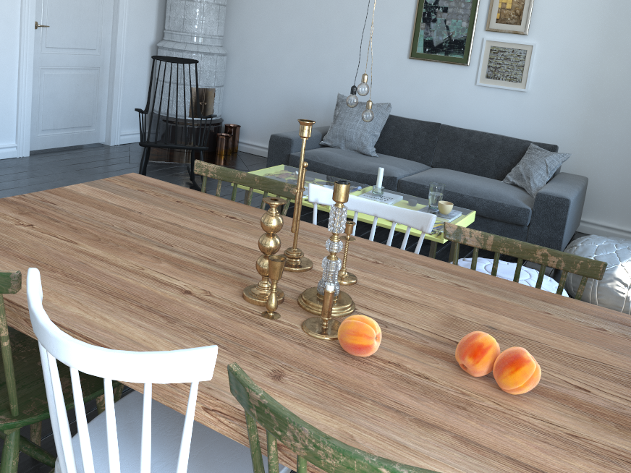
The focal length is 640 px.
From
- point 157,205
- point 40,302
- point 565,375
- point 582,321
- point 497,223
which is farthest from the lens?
point 497,223

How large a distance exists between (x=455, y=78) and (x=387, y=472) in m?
5.06

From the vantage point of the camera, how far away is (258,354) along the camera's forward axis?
4.28 feet

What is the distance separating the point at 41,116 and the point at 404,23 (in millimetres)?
3368

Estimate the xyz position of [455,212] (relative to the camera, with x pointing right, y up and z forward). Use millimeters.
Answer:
(2637, 465, 12098)

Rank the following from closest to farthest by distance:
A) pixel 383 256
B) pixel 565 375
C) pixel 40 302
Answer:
pixel 40 302 → pixel 565 375 → pixel 383 256

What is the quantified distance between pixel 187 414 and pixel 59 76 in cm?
524

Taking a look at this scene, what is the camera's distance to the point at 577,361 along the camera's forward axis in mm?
1463

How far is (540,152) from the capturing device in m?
4.72

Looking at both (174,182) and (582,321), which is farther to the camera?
(174,182)

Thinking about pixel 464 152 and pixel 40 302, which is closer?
pixel 40 302

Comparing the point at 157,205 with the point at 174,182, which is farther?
the point at 174,182

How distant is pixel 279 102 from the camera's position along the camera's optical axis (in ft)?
21.1

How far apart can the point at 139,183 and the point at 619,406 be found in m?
1.74

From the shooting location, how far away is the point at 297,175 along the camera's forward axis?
11.9m

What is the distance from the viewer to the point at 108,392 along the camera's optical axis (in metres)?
1.08

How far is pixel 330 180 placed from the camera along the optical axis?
12.6 metres

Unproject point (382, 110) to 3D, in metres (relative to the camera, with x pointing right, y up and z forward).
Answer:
(0.57, 1.08, 5.38)

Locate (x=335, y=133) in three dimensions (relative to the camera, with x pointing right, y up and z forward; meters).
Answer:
(0.17, 0.88, 5.41)

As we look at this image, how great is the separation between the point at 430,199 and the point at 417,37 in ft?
7.74

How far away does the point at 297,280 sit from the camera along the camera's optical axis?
170cm

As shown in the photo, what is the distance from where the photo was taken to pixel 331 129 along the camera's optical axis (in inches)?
214

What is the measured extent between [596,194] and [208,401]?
4763mm
